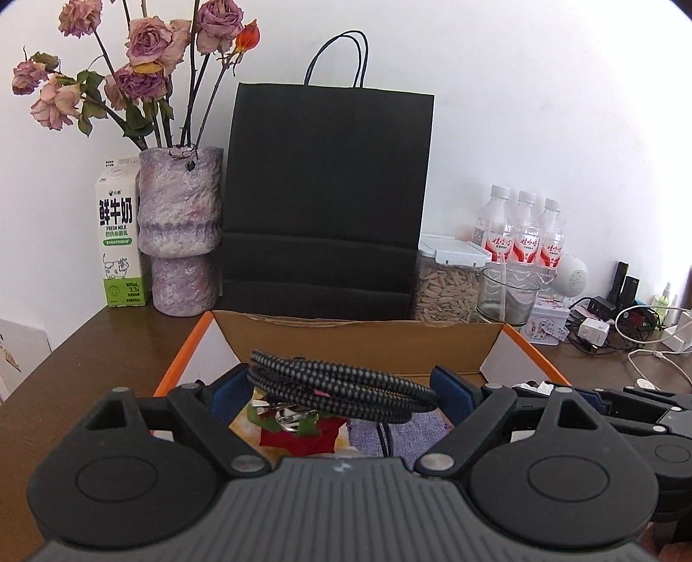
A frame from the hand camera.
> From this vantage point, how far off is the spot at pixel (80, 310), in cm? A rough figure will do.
53 cm
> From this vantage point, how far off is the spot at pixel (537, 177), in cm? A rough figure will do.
49 cm
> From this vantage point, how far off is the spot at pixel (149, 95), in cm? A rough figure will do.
27 cm
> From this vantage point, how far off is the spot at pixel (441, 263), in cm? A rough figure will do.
41 cm
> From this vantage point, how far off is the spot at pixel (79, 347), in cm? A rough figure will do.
31 cm
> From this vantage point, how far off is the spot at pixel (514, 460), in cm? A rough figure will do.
5 cm
